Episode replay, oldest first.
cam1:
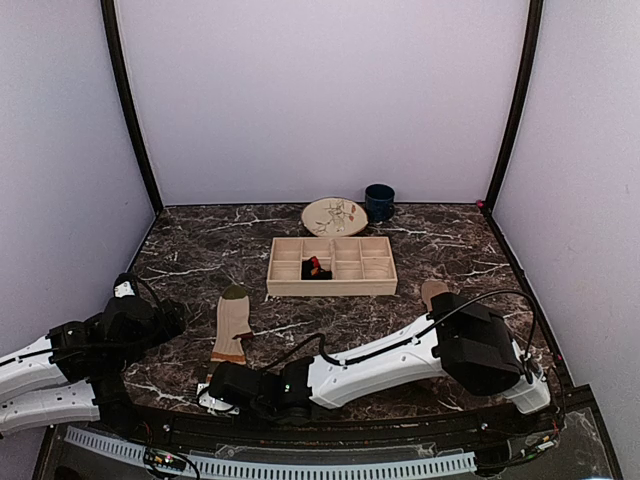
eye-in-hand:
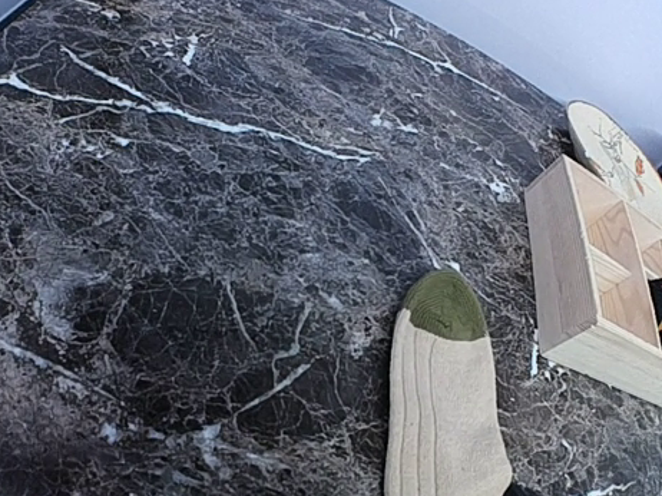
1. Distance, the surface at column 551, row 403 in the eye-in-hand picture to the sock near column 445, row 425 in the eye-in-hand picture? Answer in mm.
101 mm
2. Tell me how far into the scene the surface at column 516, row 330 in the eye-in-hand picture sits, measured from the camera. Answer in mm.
314 mm
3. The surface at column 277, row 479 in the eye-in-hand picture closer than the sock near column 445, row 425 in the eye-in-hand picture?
yes
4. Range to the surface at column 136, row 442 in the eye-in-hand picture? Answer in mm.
183 mm
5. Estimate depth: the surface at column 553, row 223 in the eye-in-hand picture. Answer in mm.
352 mm
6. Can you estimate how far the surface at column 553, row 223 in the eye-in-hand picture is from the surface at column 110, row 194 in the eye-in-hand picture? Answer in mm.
308 mm
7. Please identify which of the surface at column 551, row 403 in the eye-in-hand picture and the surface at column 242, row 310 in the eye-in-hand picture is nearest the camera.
the surface at column 242, row 310 in the eye-in-hand picture
